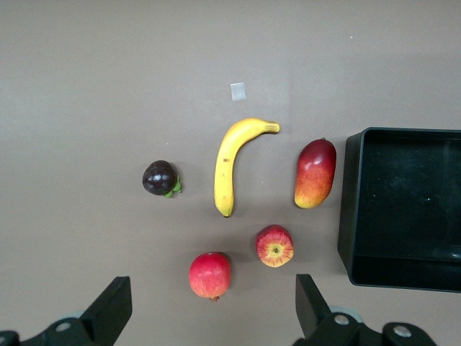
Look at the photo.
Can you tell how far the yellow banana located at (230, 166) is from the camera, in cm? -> 48.3
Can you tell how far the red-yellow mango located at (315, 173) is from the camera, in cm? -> 45.1
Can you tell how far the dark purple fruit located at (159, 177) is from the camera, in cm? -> 47.5
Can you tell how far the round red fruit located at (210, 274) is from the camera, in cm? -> 47.8
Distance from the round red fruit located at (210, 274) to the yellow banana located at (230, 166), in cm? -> 18.9
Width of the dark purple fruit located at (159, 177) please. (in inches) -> 2.2
